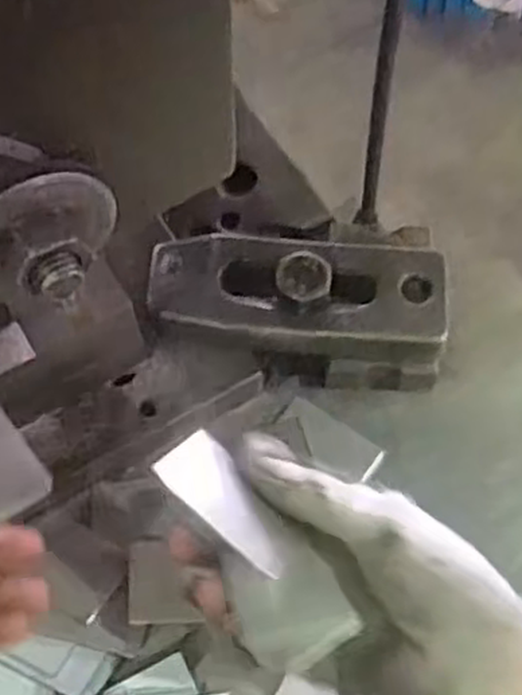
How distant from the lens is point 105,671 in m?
0.343

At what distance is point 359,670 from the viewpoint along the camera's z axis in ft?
0.919

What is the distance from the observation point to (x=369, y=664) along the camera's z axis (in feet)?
0.911

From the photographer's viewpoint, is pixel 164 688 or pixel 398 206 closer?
pixel 164 688

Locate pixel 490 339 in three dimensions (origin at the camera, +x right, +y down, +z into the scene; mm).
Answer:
(108, -3, 411)

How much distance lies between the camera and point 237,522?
0.948 ft

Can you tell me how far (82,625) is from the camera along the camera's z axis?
350mm

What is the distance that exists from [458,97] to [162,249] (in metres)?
1.218

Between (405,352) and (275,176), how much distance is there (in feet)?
0.461

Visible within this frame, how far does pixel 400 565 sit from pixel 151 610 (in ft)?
0.419

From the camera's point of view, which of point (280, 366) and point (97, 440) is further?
point (280, 366)

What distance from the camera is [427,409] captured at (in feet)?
1.322

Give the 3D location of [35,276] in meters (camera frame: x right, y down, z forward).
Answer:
(-0.050, -0.016, 0.196)

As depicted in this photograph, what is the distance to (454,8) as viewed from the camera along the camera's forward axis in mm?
1539

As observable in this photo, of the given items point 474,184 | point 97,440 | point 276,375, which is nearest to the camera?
point 97,440

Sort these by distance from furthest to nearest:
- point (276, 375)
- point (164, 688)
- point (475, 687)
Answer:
point (276, 375), point (164, 688), point (475, 687)

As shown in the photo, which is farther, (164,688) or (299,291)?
(299,291)

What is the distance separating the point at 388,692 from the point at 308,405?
0.153 meters

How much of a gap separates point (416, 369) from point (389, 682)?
15.4 centimetres

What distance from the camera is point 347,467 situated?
0.388 metres

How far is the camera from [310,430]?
1.284 ft

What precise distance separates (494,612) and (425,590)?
0.022 meters

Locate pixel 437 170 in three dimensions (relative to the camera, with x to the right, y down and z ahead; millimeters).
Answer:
(304, -302, 1524)
